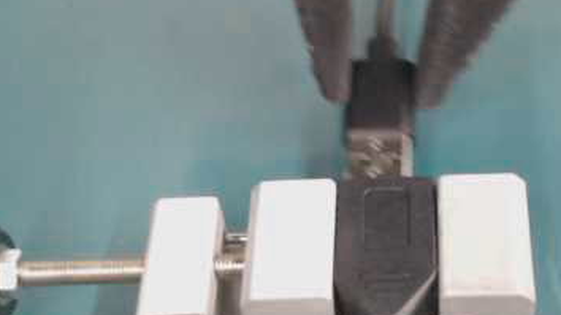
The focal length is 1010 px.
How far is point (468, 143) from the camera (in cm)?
19.1
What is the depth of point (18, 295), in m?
0.186
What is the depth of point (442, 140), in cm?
19.2
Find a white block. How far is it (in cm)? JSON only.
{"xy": [485, 258], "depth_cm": 14.7}
